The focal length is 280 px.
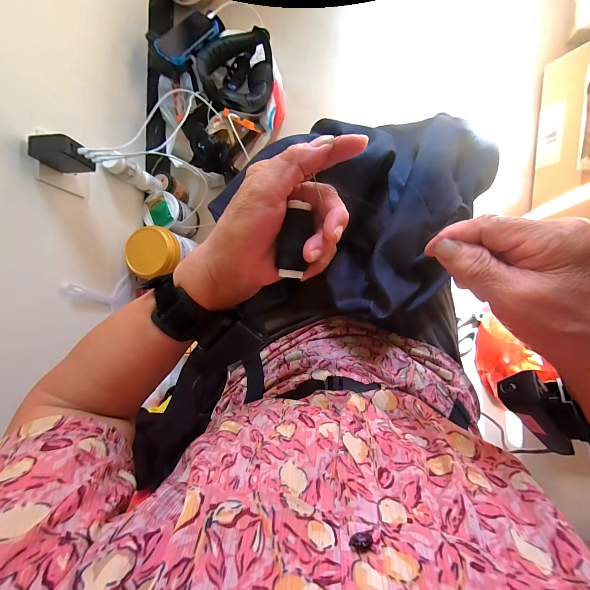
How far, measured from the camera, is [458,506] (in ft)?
0.548

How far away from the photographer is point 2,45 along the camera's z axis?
0.486 meters

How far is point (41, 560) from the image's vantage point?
0.130 m

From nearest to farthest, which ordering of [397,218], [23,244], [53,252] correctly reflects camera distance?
[397,218] < [23,244] < [53,252]

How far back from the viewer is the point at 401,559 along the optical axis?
0.146m

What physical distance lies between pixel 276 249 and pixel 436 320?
24.0 centimetres

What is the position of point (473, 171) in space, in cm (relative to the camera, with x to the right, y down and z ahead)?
(19.7, -13.6, 30.6)

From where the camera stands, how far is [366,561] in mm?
144

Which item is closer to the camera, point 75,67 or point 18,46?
point 18,46

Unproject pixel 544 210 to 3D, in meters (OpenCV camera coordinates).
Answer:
(0.498, -0.168, 0.554)

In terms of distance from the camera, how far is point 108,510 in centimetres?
16.2

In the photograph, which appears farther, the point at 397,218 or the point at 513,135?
the point at 513,135

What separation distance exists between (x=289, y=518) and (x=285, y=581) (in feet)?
0.090

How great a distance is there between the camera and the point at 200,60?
64.2cm

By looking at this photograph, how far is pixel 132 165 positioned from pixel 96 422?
0.607 m

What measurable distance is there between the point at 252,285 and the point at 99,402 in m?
0.147

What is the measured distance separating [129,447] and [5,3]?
2.564ft

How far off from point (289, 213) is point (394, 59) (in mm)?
881

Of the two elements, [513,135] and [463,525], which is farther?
[513,135]

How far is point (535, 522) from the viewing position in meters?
0.172

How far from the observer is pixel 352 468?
18.9 centimetres

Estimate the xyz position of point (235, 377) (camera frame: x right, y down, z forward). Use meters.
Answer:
(-0.080, 0.110, 0.371)

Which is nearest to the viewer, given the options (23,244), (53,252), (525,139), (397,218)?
(397,218)
